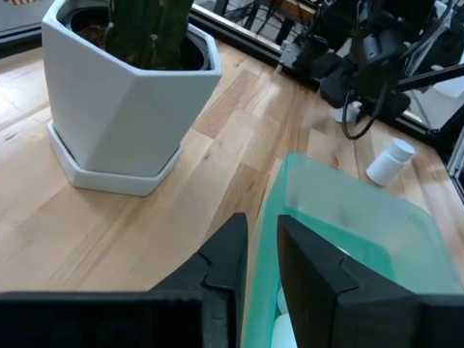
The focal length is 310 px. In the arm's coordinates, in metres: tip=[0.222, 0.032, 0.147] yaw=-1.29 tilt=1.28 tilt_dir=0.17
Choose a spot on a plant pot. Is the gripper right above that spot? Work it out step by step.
Plant pot: pixel (126, 107)
Spot straight below the gripper: below the image
Offset right in the image ≈ -0.078 m
Offset up in the image ≈ 0.133 m
Image right, in the arm's axes = (cos(yaw), sin(yaw)) = (cos(-1.29), sin(-1.29)) = (0.277, -0.961)
Image up, in the arm's axes = (-sin(yaw), cos(yaw)) = (0.961, 0.277)
Move = offset right × image right + offset up × image up = -0.078 × (0.277, -0.961) + 0.133 × (0.961, 0.277) = (0.106, 0.112) m
New position = tip + move = (0.222, 0.032) + (0.106, 0.112) = (0.328, 0.144) m
Length of the move = √(0.106² + 0.112²) = 0.154 m
Lined up (within 0.02 m)? 0.154 ≥ 0.02, so no
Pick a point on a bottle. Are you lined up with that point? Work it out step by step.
Bottle: pixel (391, 162)
Spot straight below the gripper: below the image
Offset right in the image ≈ 0.279 m
Offset up in the image ≈ 0.315 m
Image right, in the arm's axes = (cos(yaw), sin(yaw)) = (cos(-1.29), sin(-1.29)) = (0.277, -0.961)
Image up, in the arm's axes = (-sin(yaw), cos(yaw)) = (0.961, 0.277)
Move = offset right × image right + offset up × image up = 0.279 × (0.277, -0.961) + 0.315 × (0.961, 0.277) = (0.380, -0.181) m
New position = tip + move = (0.222, 0.032) + (0.380, -0.181) = (0.602, -0.149) m
Length of the move = √(0.380² + (-0.181)²) = 0.421 m
Lined up (within 0.02 m)? 0.421 ≥ 0.02, so no
